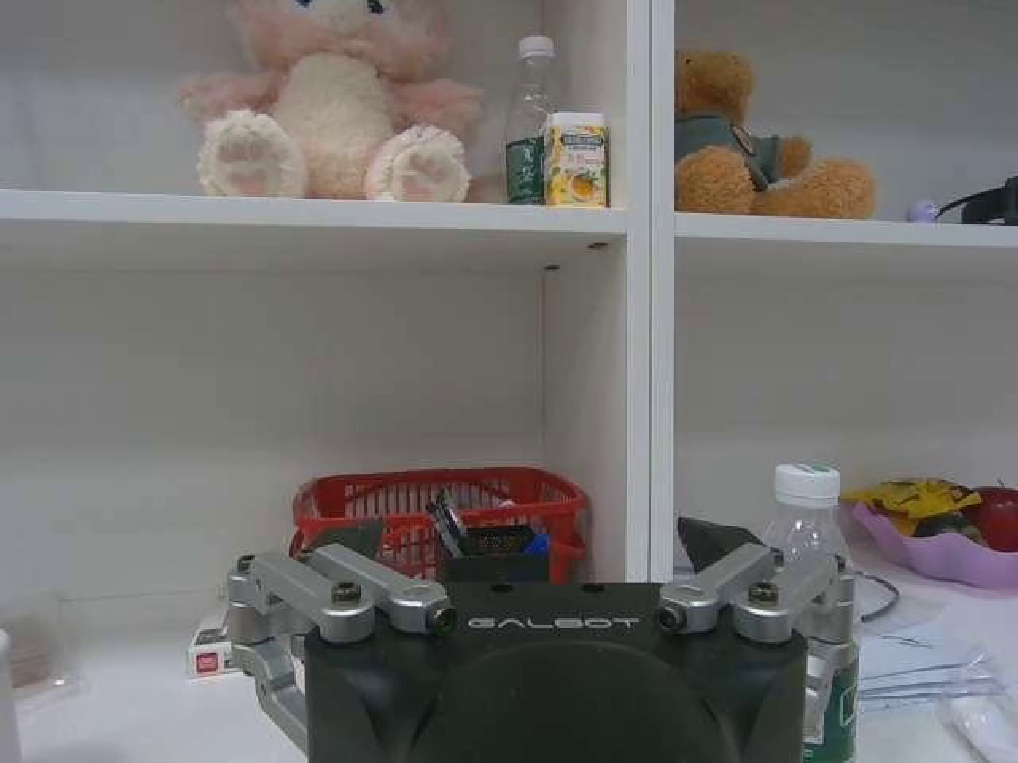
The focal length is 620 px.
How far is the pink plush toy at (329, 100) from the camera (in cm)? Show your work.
Physical size: about 24.3 cm
Opposite edges: (182, 100), (479, 100)
Size in pixels = 479 - 182 = 297 px
Depth = focal length * physical size / size in pixels = 620 * 24.3 / 297 = 50.7 cm
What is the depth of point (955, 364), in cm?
80.6
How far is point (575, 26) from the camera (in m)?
0.563
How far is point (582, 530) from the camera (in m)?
0.574
